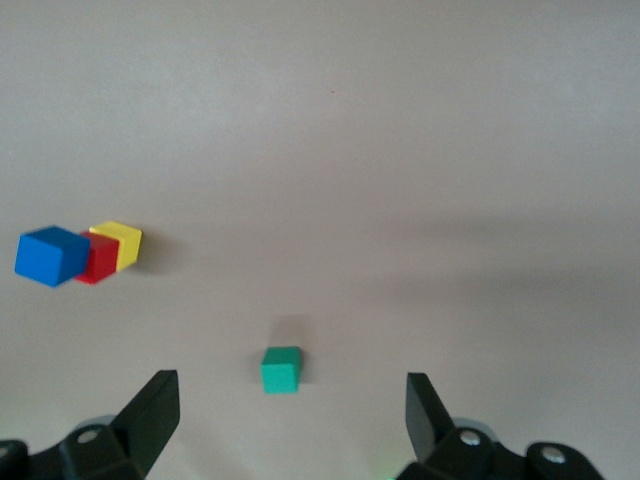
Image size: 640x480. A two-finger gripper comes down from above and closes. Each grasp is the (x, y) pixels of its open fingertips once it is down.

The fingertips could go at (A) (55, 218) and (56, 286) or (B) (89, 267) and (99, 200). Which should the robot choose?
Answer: A

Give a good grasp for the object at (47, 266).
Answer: [[70, 228], [75, 285]]

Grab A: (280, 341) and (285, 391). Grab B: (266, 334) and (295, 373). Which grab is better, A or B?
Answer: A

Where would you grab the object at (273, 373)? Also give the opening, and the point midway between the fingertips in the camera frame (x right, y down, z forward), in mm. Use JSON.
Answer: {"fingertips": [[256, 368], [309, 365]], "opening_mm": 82, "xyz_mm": [-60, 190, 588]}

